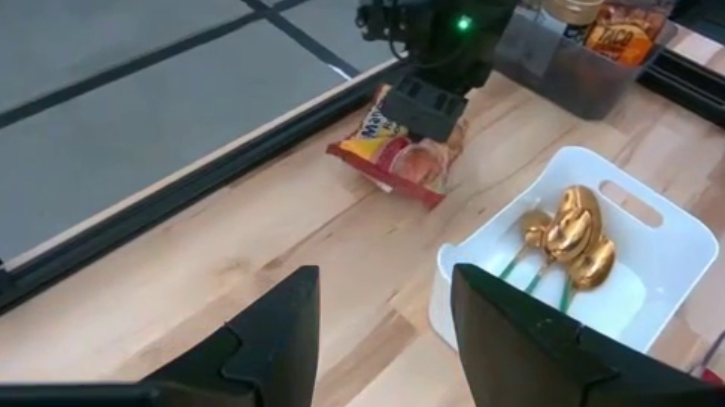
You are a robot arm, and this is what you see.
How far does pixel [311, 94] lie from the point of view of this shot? 75.8 inches.
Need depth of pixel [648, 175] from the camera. 20.8 inches.
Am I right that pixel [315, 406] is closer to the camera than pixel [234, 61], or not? Yep.
